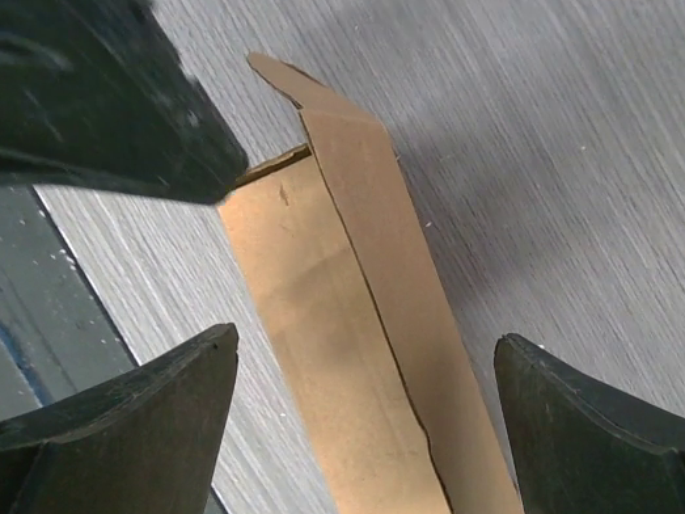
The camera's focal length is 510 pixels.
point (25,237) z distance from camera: 29 centimeters
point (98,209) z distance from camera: 28 centimeters
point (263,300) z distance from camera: 17 centimeters
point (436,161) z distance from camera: 24 centimeters
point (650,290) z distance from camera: 23 centimeters
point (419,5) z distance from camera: 24 centimeters
